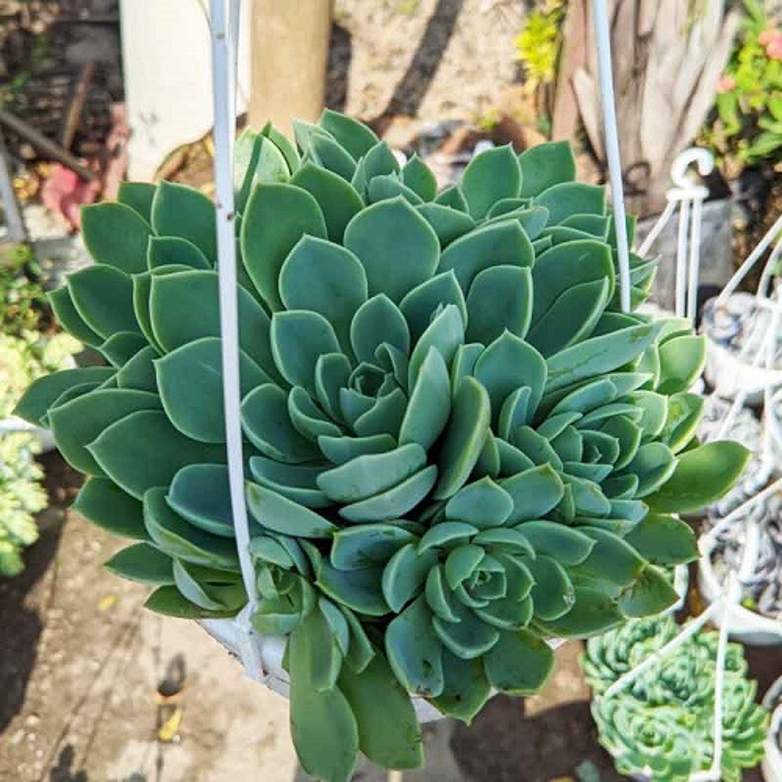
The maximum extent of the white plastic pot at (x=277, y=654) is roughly 15.0 cm.
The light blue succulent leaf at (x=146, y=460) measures 3.5 cm across.
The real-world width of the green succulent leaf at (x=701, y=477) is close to 2.5 cm.
